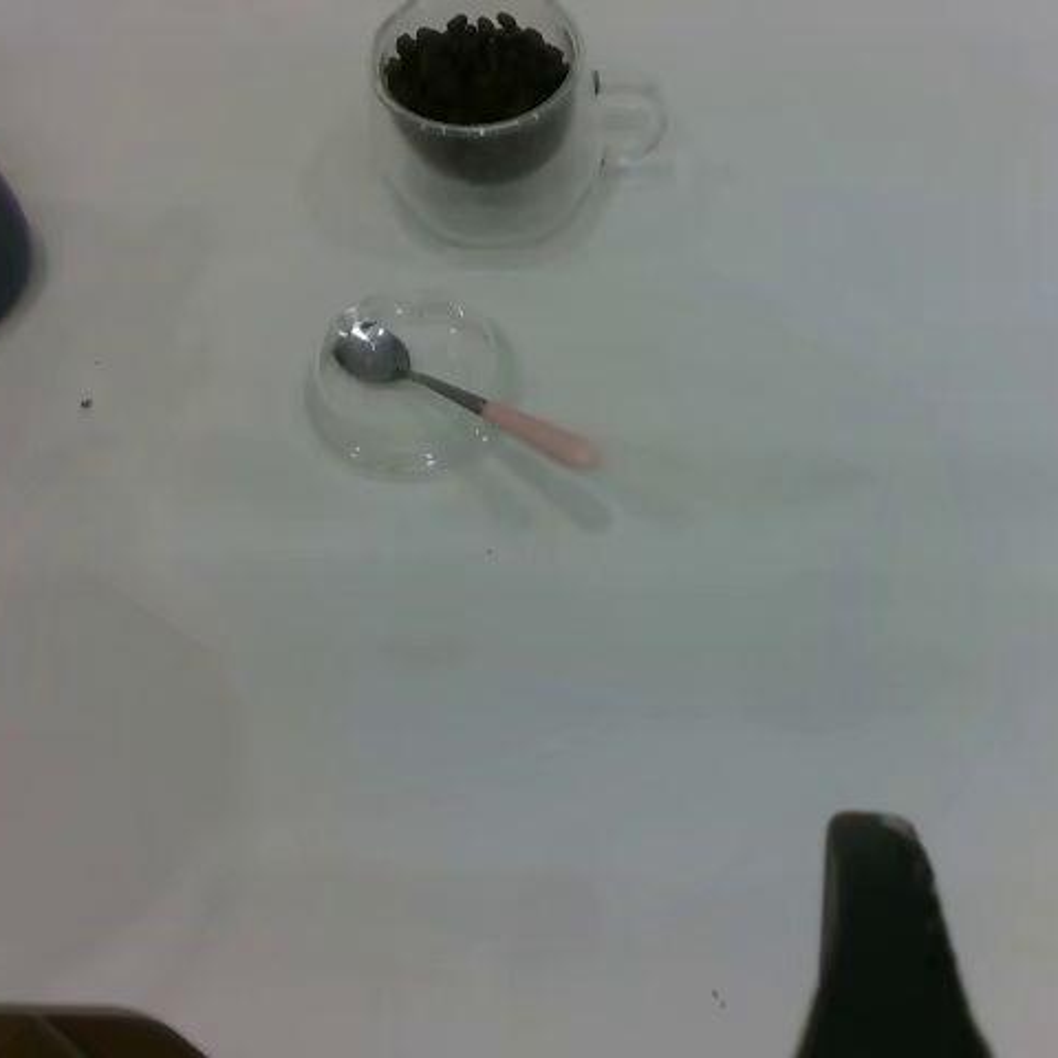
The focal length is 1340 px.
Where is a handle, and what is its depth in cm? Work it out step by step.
Position in the image: (541, 435)
Edges: (483, 409), (595, 460)
Span in the image = √((595 - 483)² + (460 - 409)²) = 123 px
Physical span ≈ 5.2 cm
Depth = focal length × physical span / span in the image = 1340 × 5.2 / 123 = 56.7 cm
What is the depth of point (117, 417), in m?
0.55
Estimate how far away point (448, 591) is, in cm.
51.0
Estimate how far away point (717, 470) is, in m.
0.53
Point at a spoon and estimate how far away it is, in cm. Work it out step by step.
Position in the image: (369, 351)
Edges: (337, 334), (578, 468)
Span in the image = √((578 - 337)² + (468 - 334)²) = 276 px
Physical span ≈ 11.9 cm
Depth = focal length × physical span / span in the image = 1340 × 11.9 / 276 = 57.8 cm
